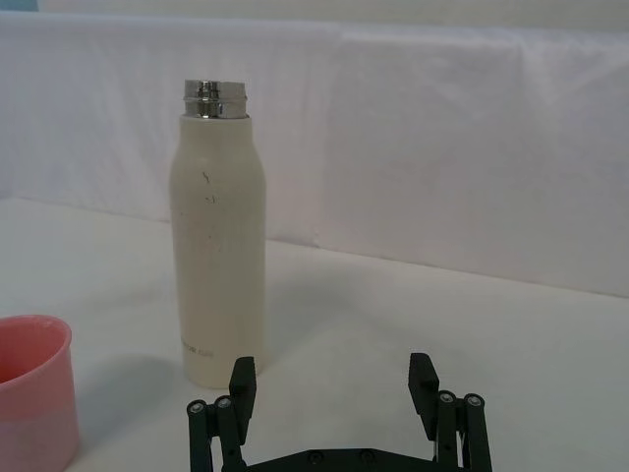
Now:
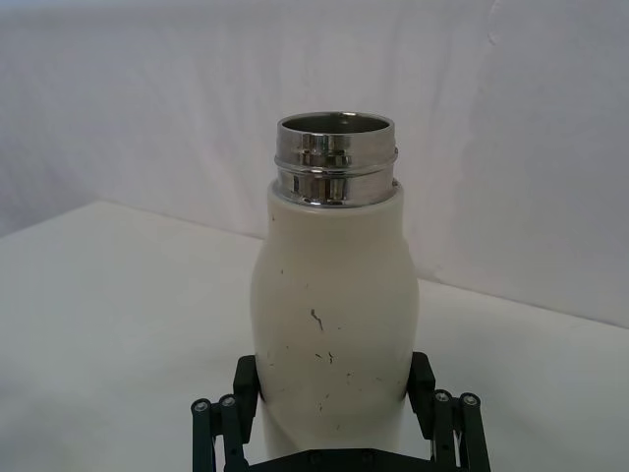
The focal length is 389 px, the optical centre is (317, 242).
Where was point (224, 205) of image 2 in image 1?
[140, 194]
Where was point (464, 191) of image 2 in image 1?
[328, 172]
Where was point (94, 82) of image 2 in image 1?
[15, 84]
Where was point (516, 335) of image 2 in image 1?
[367, 274]
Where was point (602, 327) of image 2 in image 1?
[426, 268]
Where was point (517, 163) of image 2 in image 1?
[360, 151]
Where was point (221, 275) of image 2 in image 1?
[138, 247]
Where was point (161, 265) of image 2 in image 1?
[81, 243]
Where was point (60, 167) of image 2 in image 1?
out of view
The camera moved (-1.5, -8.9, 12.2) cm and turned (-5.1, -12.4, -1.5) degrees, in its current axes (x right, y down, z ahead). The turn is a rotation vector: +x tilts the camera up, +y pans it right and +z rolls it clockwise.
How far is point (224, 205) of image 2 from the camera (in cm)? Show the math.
Match in image 1: (140, 194)
Lens distortion: small
Corrected for the turn = (140, 194) rotated by (5.1, 12.4, 1.5) degrees = (234, 160)
Disparity in y = 160 − 205 = -45 px
Pixels from centre = 160 − 242 = -82 px
Depth = (focal length × move down − pixels from centre × move ahead) ÷ disparity = (389 × (-8.9) − (-82) × 12.2) ÷ (-45) = (-3462.1 − (-1000.4)) ÷ (-45) = -2461.7 ÷ (-45) = 54.7 cm
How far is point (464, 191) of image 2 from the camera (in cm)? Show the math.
Match in image 1: (328, 172)
Lens distortion: small
Corrected for the turn = (328, 172) rotated by (5.1, 12.4, 1.5) degrees = (418, 134)
Disparity in y = 134 − 191 = -57 px
Pixels from centre = 134 − 242 = -108 px
Depth = (focal length × move down − pixels from centre × move ahead) ÷ disparity = (389 × (-8.9) − (-108) × 12.2) ÷ (-57) = (-3462.1 − (-1317.6)) ÷ (-57) = -2144.5 ÷ (-57) = 37.6 cm
